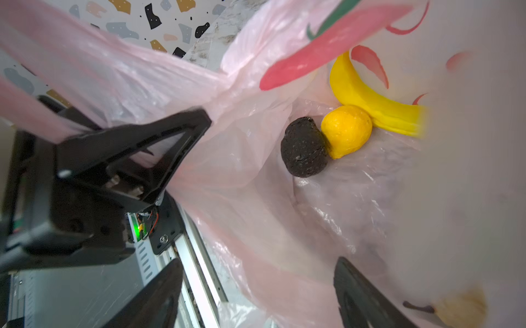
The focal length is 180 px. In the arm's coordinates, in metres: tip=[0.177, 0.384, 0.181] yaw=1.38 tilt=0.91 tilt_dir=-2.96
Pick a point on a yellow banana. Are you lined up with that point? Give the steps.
Yellow banana: pixel (370, 96)
Spot straight below the gripper: (310, 248)
Gap right in the image ≈ 0.092 m
Gap up in the image ≈ 0.160 m
Image right, in the arm's axes = (cos(yaw), sin(yaw)) = (cos(1.38), sin(1.38)) = (0.190, 0.982)
Image up, in the arm's axes = (-sin(yaw), cos(yaw)) = (-0.982, 0.190)
Move = gap right × image right + gap up × image up = 0.092 × (0.190, 0.982) + 0.160 × (-0.982, 0.190) = (-0.140, 0.121) m
Target = tip + move = (0.177, 0.384) + (-0.140, 0.121) = (0.037, 0.505) m
Distance to move = √((-0.140)² + 0.121²) = 0.185 m
Lined up (within 0.02 m)? 0.185 ≥ 0.02, so no
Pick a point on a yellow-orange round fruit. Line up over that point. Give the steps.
Yellow-orange round fruit: pixel (346, 133)
Spot straight below the gripper: (310, 248)
Gap right in the image ≈ 0.058 m
Gap up in the image ≈ 0.114 m
Image right, in the arm's axes = (cos(yaw), sin(yaw)) = (cos(1.38), sin(1.38)) = (0.190, 0.982)
Image up, in the arm's axes = (-sin(yaw), cos(yaw)) = (-0.982, 0.190)
Move = gap right × image right + gap up × image up = 0.058 × (0.190, 0.982) + 0.114 × (-0.982, 0.190) = (-0.101, 0.079) m
Target = tip + move = (0.177, 0.384) + (-0.101, 0.079) = (0.076, 0.463) m
Distance to move = √((-0.101)² + 0.079²) = 0.128 m
Lined up before the move (within 0.02 m)? 0.128 ≥ 0.02, so no
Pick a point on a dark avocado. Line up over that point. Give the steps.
Dark avocado: pixel (304, 148)
Spot straight below the gripper: (310, 248)
Gap right in the image ≈ 0.013 m, ignoring height (the point only appears left of the landing spot because of the viewpoint)
Gap up in the image ≈ 0.102 m
Image right, in the arm's axes = (cos(yaw), sin(yaw)) = (cos(1.38), sin(1.38)) = (0.190, 0.982)
Image up, in the arm's axes = (-sin(yaw), cos(yaw)) = (-0.982, 0.190)
Move = gap right × image right + gap up × image up = 0.013 × (0.190, 0.982) + 0.102 × (-0.982, 0.190) = (-0.098, 0.032) m
Target = tip + move = (0.177, 0.384) + (-0.098, 0.032) = (0.079, 0.416) m
Distance to move = √((-0.098)² + 0.032²) = 0.103 m
Lined up before the move (within 0.02 m)? 0.103 ≥ 0.02, so no
